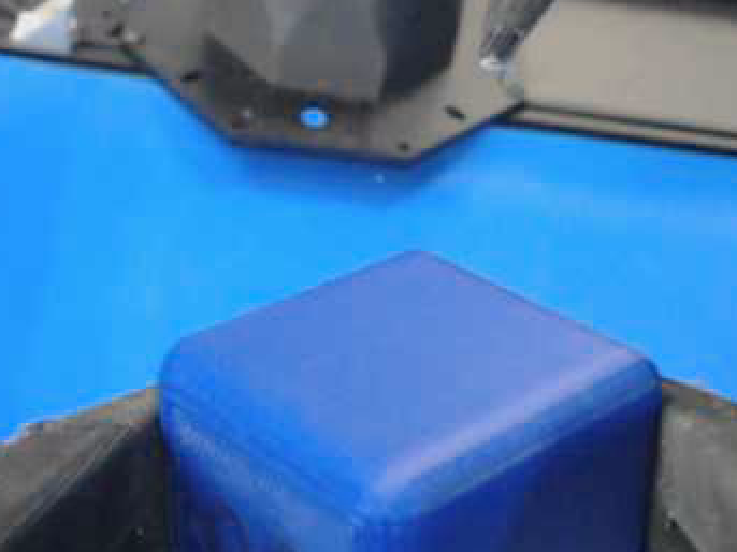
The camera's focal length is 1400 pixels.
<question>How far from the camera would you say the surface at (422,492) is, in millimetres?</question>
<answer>114 mm</answer>
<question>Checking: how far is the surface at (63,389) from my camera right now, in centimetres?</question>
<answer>54.8 cm</answer>
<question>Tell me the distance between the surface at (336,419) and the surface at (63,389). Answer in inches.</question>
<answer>17.4 in</answer>
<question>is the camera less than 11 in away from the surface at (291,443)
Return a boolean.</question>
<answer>true</answer>
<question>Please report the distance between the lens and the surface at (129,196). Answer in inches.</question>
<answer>24.6 in</answer>
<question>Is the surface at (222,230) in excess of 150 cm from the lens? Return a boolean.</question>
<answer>false</answer>
